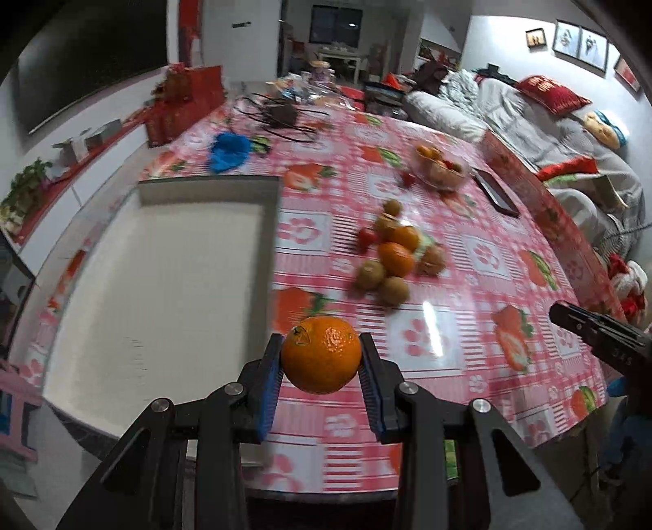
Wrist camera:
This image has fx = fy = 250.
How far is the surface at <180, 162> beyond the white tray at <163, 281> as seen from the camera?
14.1 centimeters

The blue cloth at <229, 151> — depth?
36.8 centimeters

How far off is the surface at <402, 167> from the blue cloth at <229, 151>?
30.9 centimeters

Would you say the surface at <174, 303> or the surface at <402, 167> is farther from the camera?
the surface at <402, 167>

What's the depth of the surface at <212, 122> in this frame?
44.7 centimeters

